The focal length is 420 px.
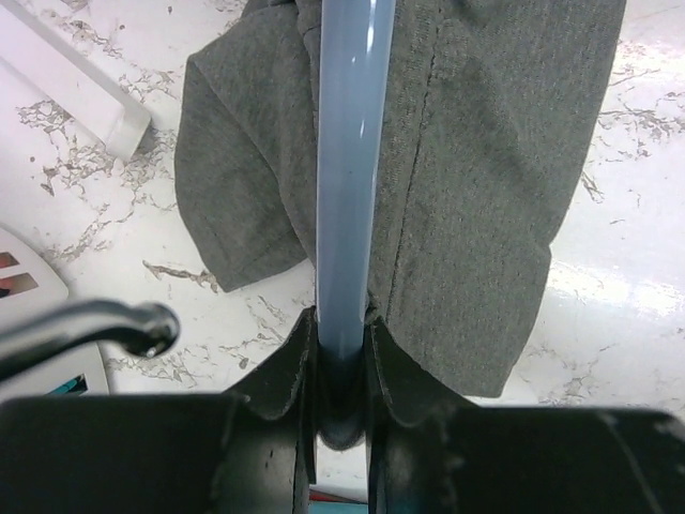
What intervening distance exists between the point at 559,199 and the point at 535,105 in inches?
1.97

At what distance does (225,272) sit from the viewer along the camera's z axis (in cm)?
25.7

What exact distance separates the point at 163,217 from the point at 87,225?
0.228ft

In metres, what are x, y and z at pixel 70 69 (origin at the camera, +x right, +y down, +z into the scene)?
(-0.177, -0.120, 0.263)

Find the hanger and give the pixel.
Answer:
(347, 161)

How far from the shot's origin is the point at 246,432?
0.149 feet

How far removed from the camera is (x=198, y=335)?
0.306 m

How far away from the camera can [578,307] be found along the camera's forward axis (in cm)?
23.2

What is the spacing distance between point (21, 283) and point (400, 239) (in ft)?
0.868

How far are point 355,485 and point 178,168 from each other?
24.6 centimetres

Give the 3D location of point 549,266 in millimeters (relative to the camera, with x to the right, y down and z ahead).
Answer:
(107, 4, 222)

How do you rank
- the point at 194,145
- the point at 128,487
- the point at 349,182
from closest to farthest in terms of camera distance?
the point at 128,487, the point at 349,182, the point at 194,145

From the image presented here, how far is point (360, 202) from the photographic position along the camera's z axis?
0.099m

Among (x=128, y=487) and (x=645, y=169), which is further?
(x=645, y=169)

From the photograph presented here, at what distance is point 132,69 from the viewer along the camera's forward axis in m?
0.272

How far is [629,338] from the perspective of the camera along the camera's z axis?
0.228 meters

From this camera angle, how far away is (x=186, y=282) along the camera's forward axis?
29.8 cm

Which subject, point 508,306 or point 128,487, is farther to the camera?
point 508,306
